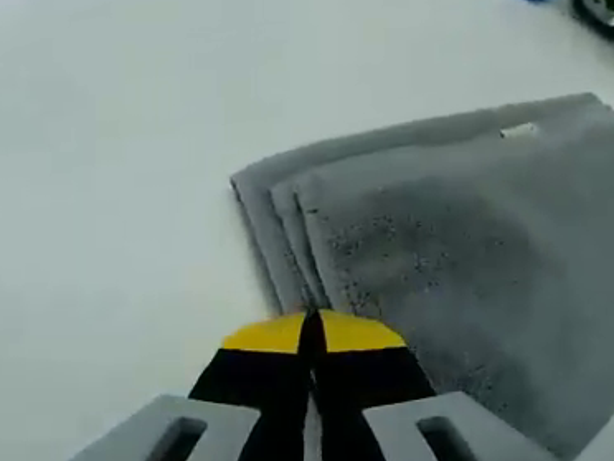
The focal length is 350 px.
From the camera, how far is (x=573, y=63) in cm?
28.9

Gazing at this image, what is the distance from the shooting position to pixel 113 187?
0.146 metres

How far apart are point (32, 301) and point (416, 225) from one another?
0.167m

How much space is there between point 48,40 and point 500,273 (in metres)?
0.329

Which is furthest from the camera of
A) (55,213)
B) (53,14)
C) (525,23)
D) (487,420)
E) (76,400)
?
(525,23)

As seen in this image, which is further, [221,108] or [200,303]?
[221,108]

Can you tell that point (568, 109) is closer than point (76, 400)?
No

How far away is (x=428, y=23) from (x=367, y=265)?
24.3cm

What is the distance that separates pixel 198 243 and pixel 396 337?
0.290 feet

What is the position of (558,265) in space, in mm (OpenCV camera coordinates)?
(123, 23, 140)

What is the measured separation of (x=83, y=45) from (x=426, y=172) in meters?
0.240

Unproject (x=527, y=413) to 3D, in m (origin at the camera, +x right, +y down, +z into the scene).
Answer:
(0.088, 0.080, 0.108)

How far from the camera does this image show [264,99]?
183 millimetres

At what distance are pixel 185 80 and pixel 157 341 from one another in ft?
0.475

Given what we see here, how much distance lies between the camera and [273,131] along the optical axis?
0.570 ft

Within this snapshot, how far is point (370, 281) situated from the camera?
0.127 m

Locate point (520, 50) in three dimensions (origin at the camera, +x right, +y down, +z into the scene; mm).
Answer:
(218, -168, 268)

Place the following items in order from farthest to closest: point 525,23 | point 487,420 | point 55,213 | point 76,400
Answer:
1. point 525,23
2. point 55,213
3. point 76,400
4. point 487,420

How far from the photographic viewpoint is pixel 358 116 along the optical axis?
0.613 feet

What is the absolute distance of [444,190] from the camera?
5.74 inches

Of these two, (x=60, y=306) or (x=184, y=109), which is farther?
(x=184, y=109)

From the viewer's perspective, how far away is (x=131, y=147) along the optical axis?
0.157 m

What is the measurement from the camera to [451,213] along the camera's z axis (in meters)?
0.141
